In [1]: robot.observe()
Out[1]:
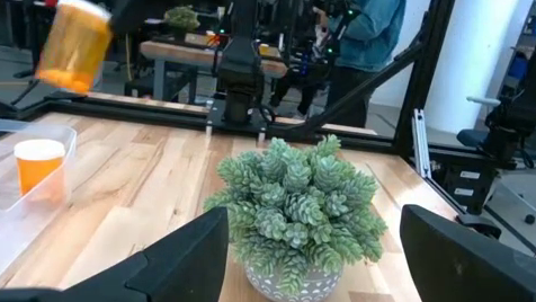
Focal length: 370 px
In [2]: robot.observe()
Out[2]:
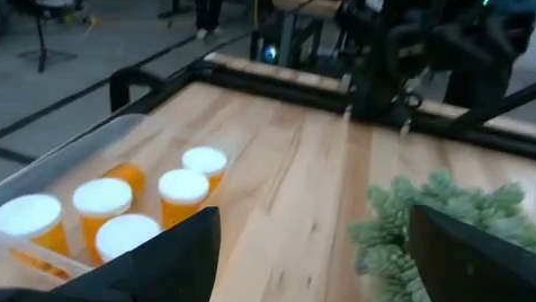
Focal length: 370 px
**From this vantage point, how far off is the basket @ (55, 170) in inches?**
16.9

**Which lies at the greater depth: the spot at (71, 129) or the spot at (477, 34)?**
spot at (71, 129)

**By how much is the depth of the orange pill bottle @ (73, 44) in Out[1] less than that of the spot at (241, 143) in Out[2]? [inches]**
10.7

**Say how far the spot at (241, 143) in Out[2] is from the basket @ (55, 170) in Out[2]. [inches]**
9.5

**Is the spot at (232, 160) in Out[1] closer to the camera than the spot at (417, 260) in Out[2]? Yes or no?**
No

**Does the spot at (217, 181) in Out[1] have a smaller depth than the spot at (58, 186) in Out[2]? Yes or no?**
No

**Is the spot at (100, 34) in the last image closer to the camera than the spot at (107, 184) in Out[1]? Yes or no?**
No

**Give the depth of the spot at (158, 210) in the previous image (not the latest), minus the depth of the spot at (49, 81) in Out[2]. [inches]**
-77.0

